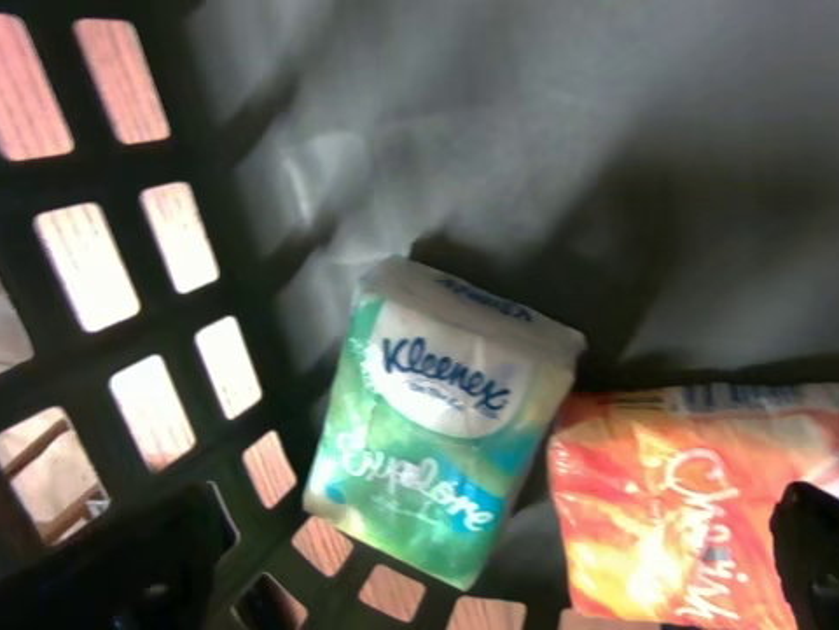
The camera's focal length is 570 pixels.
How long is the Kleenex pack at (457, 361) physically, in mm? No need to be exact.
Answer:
74
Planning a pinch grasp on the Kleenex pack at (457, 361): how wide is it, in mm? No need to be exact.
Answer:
50
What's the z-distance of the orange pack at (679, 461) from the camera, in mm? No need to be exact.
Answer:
122
